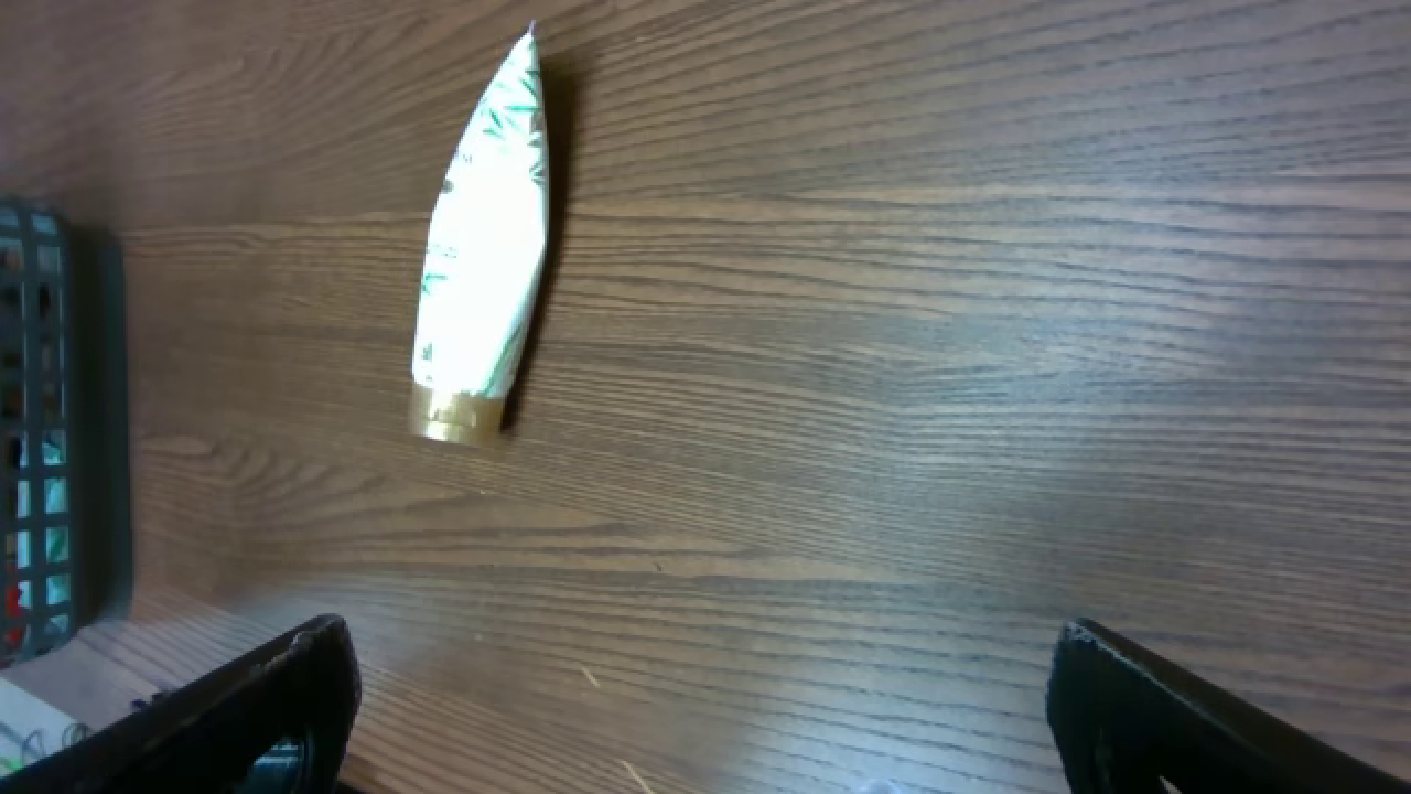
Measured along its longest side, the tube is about 200 millimeters.
